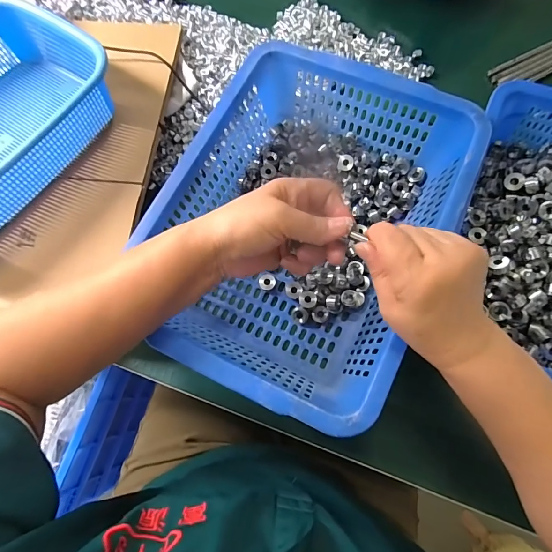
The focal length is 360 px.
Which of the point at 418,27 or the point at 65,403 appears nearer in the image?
the point at 418,27

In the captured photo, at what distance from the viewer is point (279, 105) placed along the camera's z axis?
468mm

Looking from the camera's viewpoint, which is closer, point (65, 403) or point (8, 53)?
point (8, 53)

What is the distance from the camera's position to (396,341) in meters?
0.30

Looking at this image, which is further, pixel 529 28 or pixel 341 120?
pixel 529 28

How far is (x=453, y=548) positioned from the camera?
1.02 m

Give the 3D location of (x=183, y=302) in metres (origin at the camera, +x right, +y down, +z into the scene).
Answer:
(-0.076, 0.022, 0.300)

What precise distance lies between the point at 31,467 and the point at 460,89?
0.63 meters

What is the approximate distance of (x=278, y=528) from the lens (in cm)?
24.1

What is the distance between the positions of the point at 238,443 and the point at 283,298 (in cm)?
22.3

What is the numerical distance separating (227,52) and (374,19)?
24.8cm

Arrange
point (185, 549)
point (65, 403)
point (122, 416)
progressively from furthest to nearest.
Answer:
point (122, 416)
point (65, 403)
point (185, 549)

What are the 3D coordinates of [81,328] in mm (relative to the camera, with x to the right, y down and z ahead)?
(-143, 39, 265)

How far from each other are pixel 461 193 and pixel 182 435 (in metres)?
0.46

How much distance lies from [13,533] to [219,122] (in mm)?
366

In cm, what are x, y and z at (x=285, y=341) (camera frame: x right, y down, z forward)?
(1.1, 7.7, 42.1)

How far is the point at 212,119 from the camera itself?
1.248ft

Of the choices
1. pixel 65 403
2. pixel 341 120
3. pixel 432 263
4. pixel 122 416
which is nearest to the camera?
pixel 432 263

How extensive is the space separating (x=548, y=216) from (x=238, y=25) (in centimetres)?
48.8

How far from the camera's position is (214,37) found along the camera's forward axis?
525 millimetres

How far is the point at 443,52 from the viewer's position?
1.733ft

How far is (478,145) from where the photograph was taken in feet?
1.17

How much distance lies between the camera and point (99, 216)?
1.329 feet
